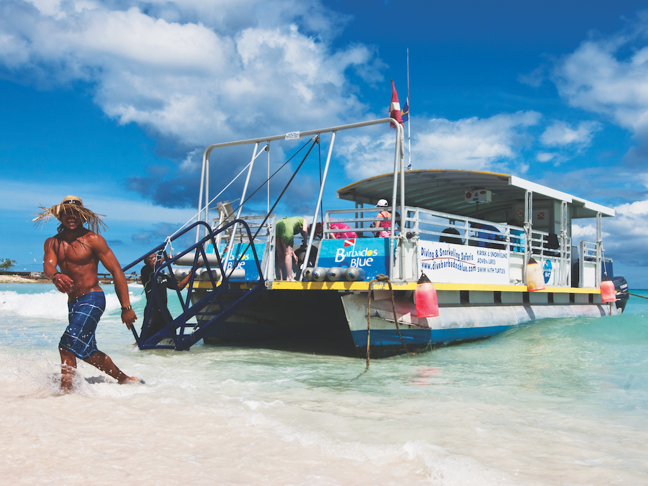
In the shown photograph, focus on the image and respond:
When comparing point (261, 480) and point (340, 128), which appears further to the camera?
point (340, 128)

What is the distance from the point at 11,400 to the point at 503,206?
1251 centimetres

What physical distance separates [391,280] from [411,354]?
1.39 m

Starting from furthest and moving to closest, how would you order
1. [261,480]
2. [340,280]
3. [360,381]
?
1. [340,280]
2. [360,381]
3. [261,480]

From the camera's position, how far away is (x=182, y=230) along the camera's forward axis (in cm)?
806

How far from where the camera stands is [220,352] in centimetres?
872

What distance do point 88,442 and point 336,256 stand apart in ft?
18.3

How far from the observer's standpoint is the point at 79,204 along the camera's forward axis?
4.62 metres

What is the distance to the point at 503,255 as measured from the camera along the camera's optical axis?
1038 cm

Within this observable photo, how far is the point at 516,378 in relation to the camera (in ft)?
21.5

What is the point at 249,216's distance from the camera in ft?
29.6

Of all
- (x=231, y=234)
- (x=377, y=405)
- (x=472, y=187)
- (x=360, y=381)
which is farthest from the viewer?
(x=472, y=187)

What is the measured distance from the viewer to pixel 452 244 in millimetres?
9085

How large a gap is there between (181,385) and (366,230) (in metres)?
3.84

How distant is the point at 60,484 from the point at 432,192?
1074 centimetres

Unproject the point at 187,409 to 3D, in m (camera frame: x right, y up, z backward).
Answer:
(-1.11, -1.35, -4.15)

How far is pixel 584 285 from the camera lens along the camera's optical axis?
13286 millimetres

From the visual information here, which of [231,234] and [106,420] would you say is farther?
[231,234]

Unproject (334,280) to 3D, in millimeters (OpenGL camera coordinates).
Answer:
(153, -559, -7606)

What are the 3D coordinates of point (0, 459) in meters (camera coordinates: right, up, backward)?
(-1.83, -1.22, -2.89)

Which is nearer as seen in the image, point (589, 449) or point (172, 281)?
point (589, 449)

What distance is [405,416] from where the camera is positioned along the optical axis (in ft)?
14.8

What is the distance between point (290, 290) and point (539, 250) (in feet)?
22.0
